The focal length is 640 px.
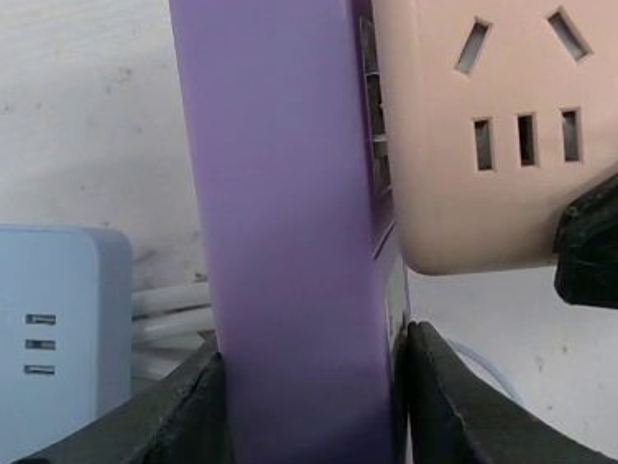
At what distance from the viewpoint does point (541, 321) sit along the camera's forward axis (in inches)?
11.17

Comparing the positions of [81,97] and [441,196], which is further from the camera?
[81,97]

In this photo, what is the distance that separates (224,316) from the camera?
116 mm

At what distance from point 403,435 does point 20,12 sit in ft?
0.69

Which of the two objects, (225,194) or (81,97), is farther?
(81,97)

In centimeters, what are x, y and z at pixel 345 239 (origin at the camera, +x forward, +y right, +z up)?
(10.9, 0.6, -0.1)

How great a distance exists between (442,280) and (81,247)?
153 mm

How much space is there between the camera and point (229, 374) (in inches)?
4.69

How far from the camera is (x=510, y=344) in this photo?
10.92 inches

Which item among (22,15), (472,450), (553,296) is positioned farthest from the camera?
(553,296)

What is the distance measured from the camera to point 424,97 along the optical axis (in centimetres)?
9.4

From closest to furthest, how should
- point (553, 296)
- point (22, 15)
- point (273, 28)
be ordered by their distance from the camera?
point (273, 28), point (22, 15), point (553, 296)

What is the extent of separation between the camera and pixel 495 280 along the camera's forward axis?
0.28m

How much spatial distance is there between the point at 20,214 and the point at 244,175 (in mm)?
152

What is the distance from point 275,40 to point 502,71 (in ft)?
0.12

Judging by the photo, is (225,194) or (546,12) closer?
(546,12)

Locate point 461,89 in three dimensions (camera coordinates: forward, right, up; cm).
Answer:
(9.2, 2.2, 2.1)

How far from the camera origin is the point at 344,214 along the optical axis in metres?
0.11

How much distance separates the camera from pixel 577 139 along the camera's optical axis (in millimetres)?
91

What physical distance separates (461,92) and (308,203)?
32 mm

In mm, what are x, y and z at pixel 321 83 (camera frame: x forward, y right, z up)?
(104, 2, 24)

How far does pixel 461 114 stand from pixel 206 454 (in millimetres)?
66

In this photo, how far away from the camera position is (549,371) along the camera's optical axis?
0.28 m
